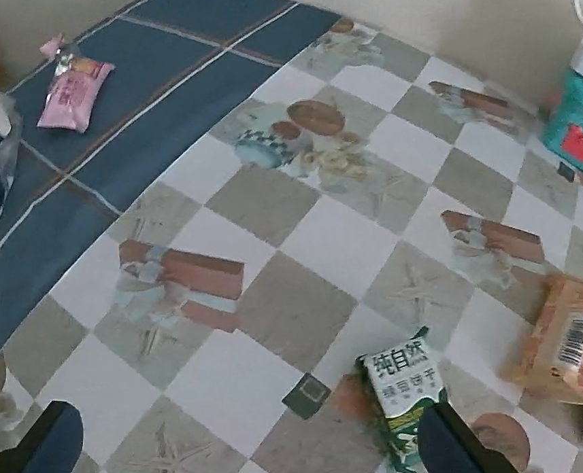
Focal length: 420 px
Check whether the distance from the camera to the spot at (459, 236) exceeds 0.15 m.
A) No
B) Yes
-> B)
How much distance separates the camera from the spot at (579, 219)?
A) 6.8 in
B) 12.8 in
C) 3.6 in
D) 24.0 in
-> B)
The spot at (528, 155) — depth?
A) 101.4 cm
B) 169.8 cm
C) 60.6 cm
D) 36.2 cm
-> D)
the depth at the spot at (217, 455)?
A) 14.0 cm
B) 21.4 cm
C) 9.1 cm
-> B)
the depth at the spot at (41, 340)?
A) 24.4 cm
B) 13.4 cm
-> A)
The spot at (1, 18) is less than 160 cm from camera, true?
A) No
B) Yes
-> B)
